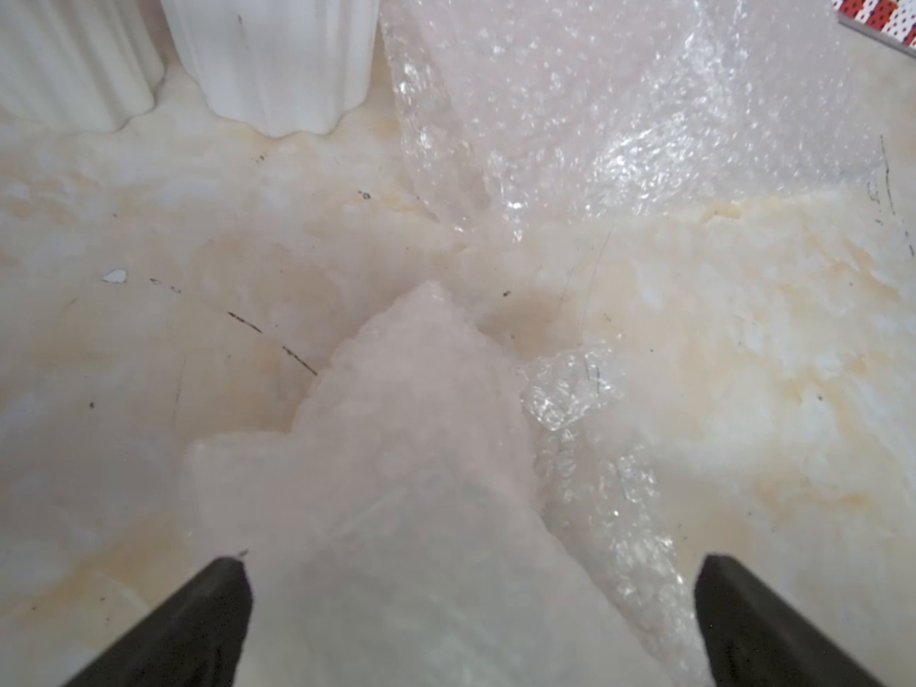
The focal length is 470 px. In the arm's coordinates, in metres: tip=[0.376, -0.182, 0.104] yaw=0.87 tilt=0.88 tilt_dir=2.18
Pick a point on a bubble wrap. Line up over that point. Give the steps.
Bubble wrap: at (620, 62)
Spot straight below the gripper: (396, 551)
Offset right in the picture ≈ 0.072 m
Offset up in the picture ≈ 0.176 m
Picture right, in the arm's axes = (cos(yaw), sin(yaw)) = (cos(0.87), sin(0.87)) = (0.645, 0.764)
Picture up, in the arm's axes = (-sin(yaw), cos(yaw)) = (-0.764, 0.645)
Move = offset right × picture right + offset up × picture up = 0.072 × (0.645, 0.764) + 0.176 × (-0.764, 0.645) = (-0.088, 0.169) m
New position = tip + move = (0.376, -0.182) + (-0.088, 0.169) = (0.288, -0.013) m
Distance to move = √((-0.088)² + 0.169²) = 0.191 m
Lined up before moving (within 0.02 m)? 0.191 ≥ 0.02, so no
